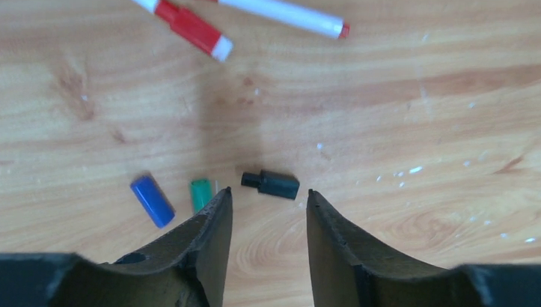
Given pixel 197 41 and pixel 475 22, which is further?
pixel 475 22

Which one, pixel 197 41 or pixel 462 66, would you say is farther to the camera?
pixel 462 66

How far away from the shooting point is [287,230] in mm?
213

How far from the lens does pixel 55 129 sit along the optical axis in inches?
6.87

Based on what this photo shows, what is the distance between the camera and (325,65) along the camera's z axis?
18.8cm

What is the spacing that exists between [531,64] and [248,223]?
8.29 inches

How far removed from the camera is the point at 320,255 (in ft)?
0.34

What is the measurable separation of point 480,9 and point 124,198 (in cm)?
24.1

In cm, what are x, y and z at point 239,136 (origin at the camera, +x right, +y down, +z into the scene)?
(-1.8, -1.0, 19.1)

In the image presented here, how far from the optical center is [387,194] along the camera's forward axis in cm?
21.7

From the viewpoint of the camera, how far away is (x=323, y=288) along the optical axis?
9.7 cm

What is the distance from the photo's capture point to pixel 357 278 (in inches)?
2.39

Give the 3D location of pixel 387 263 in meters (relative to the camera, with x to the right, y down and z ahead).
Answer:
(0.026, 0.024, 0.071)

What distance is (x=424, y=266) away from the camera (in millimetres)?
70

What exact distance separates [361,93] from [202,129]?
0.10 meters

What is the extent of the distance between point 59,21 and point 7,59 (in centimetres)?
3.3

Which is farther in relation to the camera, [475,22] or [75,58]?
[475,22]

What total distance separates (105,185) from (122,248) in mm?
42

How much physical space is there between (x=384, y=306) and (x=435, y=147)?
188mm

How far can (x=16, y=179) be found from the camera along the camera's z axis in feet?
0.58

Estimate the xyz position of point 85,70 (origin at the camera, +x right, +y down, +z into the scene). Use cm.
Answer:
(-9.7, -4.3, 16.9)
